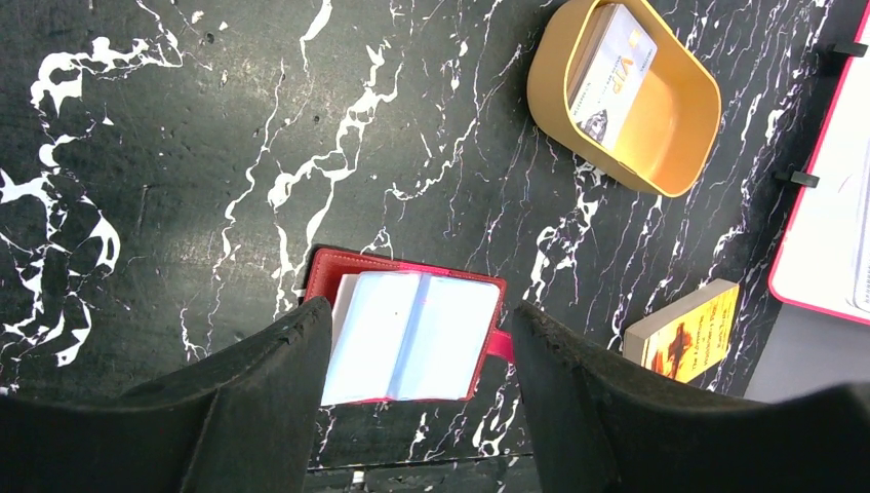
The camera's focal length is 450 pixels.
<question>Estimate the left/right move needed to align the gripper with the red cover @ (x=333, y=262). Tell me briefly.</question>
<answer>Approximately 2.2 inches left.</answer>
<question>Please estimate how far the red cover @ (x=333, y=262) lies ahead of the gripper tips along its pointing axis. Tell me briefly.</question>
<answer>Roughly 3.5 inches.</answer>
